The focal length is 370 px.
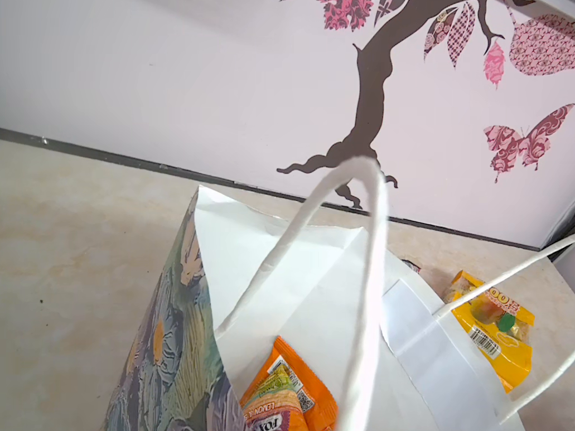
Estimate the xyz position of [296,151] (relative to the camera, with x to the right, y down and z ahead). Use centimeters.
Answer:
(2.0, -10.5, 68.3)

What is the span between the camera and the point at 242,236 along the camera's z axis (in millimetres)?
200

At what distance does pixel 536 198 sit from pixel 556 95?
0.798 ft

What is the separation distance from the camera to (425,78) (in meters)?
0.635

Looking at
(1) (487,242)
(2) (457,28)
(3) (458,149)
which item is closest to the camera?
(2) (457,28)

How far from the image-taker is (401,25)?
0.581 m

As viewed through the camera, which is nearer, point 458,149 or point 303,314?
point 303,314

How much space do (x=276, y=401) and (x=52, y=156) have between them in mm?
494

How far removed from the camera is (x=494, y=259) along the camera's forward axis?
769 millimetres

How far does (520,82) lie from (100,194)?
0.716 metres

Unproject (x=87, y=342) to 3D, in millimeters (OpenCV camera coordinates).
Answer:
(-209, 126, 399)

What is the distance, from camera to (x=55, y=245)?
472 millimetres

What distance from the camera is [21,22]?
0.526 m

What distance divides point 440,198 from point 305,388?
62.0cm

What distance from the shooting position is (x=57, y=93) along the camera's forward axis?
1.904ft

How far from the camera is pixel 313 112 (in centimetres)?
64.7

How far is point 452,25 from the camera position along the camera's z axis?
1.931ft

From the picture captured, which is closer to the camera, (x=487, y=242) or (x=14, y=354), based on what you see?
(x=14, y=354)

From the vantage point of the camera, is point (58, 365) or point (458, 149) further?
point (458, 149)

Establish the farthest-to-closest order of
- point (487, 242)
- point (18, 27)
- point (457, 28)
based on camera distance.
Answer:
point (487, 242)
point (457, 28)
point (18, 27)

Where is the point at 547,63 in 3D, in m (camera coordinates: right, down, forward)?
(0.456, -0.247, 0.642)

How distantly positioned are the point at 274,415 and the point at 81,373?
22.0 centimetres

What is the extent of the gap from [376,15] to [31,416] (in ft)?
2.019
